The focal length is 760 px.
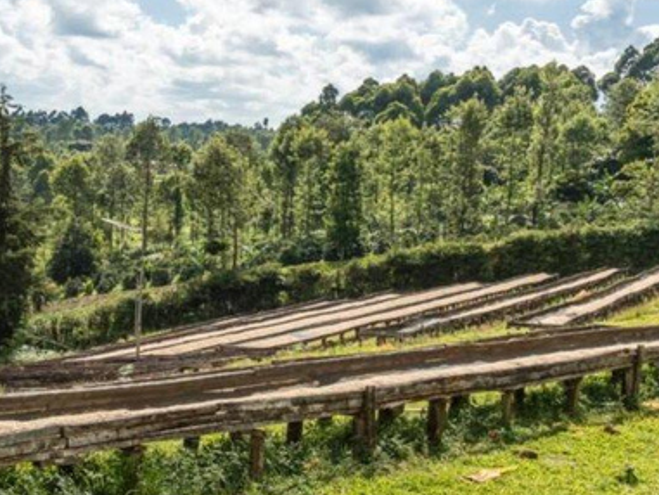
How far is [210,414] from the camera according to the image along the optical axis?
9551mm

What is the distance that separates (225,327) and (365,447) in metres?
38.0

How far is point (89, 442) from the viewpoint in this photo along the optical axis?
28.5ft

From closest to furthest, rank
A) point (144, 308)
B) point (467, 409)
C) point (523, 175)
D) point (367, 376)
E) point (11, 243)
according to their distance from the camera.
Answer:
point (467, 409) < point (367, 376) < point (11, 243) < point (144, 308) < point (523, 175)

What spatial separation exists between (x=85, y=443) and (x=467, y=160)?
59.5 meters

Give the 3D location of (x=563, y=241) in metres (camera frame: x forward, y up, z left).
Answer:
(51.95, 0.41, -16.26)

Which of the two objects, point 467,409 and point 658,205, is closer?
point 467,409

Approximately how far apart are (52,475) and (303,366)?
789 centimetres

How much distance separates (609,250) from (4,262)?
3867cm

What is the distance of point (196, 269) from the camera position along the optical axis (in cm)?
6802

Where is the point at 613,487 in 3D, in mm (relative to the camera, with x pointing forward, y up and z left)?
(9515, -3129, -3708)

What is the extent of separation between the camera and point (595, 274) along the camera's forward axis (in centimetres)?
4570

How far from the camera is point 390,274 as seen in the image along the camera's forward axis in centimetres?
5824

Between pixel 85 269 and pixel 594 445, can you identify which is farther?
pixel 85 269

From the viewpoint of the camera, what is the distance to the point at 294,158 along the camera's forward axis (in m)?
77.9

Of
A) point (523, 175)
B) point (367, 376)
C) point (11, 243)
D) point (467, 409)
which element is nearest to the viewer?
point (467, 409)

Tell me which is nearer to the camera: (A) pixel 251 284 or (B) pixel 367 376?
(B) pixel 367 376

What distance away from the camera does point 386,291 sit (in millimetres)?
57174

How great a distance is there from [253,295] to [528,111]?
31.5m

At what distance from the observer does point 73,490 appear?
8.58m

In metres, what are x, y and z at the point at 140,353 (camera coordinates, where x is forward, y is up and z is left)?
(37.65, -5.24, 9.14)

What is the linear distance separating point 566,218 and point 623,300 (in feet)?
103

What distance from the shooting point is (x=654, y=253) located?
4874 centimetres
